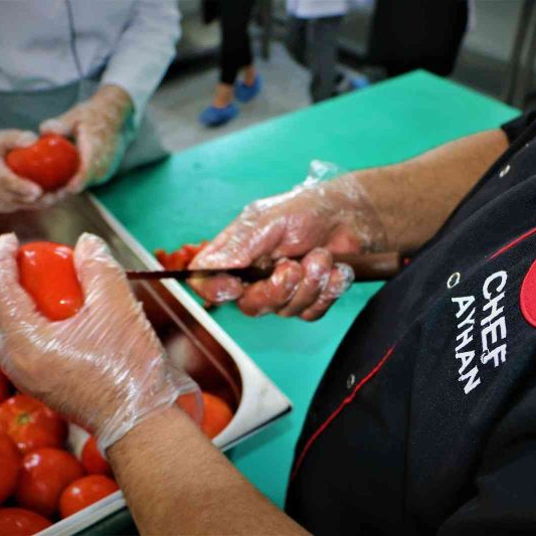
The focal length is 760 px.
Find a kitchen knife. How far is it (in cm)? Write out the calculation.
Location: (266, 268)
Edges: (128, 276), (399, 263)
Size in the image = √((399 - 128)² + (276 - 263)²) = 271 px
Real size ≈ 25.0 cm
Distance from the camera = focal length · real size / size in the image = 760 · 25.0 / 271 = 70.1 cm
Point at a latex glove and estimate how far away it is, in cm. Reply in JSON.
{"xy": [77, 346], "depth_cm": 57.3}
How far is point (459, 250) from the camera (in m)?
0.551
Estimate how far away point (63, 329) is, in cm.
57.8
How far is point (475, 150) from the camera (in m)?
0.779
